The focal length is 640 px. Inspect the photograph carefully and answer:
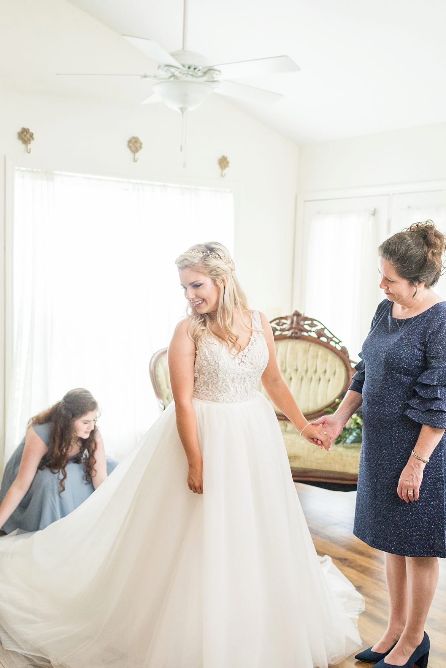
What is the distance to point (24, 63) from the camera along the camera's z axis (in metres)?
4.32

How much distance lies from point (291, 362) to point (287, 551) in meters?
2.44

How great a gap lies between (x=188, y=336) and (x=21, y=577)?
140cm

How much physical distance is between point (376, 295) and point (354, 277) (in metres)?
0.28

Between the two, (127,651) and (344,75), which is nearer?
(127,651)

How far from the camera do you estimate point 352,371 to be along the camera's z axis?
452cm

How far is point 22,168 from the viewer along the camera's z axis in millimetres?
4449

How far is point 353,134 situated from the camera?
540 centimetres

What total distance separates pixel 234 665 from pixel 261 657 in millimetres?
109

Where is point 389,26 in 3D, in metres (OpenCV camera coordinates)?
(0.98, -1.81, 3.83)

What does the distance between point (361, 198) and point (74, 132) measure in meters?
2.38

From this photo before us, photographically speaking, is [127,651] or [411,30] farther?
[411,30]

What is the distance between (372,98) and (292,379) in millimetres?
2130

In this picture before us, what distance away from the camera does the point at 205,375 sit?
2388 mm

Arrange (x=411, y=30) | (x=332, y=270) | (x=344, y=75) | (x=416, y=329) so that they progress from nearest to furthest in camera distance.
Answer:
(x=416, y=329) < (x=411, y=30) < (x=344, y=75) < (x=332, y=270)

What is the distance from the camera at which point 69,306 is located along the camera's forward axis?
4.78m

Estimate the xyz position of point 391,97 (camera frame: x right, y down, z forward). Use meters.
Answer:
(1.20, -1.69, 4.64)

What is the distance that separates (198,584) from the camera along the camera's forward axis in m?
2.22

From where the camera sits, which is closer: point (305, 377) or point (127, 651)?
point (127, 651)

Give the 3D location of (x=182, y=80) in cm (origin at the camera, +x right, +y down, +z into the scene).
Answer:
(-20, -127, 324)

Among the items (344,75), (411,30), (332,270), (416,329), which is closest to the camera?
(416,329)

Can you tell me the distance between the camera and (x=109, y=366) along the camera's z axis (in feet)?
16.4

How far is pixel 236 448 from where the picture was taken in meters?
2.34
